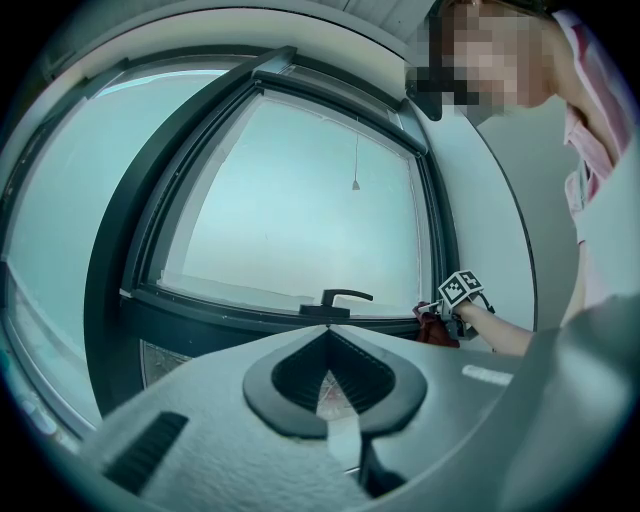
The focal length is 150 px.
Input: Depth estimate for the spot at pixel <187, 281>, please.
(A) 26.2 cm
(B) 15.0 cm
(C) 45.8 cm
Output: A
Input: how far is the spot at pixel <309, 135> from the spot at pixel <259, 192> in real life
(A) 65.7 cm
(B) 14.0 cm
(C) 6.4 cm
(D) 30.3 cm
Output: D
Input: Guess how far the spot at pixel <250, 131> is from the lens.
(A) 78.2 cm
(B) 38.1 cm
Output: B
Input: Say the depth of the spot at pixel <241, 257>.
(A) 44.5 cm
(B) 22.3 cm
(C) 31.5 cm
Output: C
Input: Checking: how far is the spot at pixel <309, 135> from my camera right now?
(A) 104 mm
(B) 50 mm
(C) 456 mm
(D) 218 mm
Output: C
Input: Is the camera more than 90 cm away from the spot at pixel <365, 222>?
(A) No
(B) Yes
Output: A
